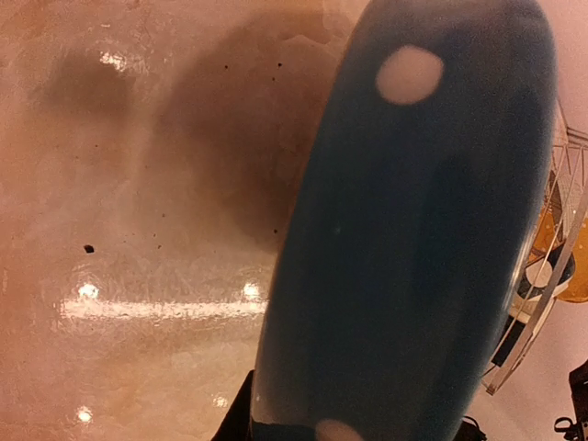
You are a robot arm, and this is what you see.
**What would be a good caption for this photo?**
A blue object with pale spots looms close to the camera above a glossy, speckled surface, with a wire rack off to the side.

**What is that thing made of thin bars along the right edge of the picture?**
It looks like a wire rack or basket with some colourful items in it.

**I'm checking: the surface at <86, 184> further than 8 in from the camera?**
nope

**What's the as-the-crow-flies distance from the point at pixel <413, 239> to the surface at <50, 328>? (Unit: inches) A rough figure will do. Reply in plain English.**
Roughly 7 in in a straight line.

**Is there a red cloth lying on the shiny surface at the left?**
No, there's no cloth there.

**what is distance of the surface at <50, 328> to the camera
(Unit: inches) A rough figure will do. Reply in plain English.**
5 in, roughly.

**Is the surface at <275, 177> further back in the scene than the point at pixel <413, 239>?**
yep

